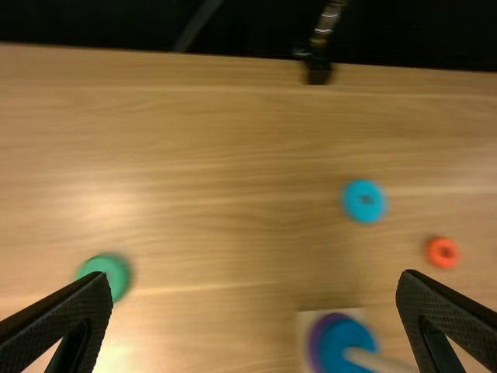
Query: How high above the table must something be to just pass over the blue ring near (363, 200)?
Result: 2.0 cm.
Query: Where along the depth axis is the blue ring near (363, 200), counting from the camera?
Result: 42.0 cm.
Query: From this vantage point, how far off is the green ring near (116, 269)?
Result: 34.1 cm.
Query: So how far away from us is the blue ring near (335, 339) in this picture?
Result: 31.6 cm.
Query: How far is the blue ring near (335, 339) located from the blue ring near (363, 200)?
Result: 18.8 cm.
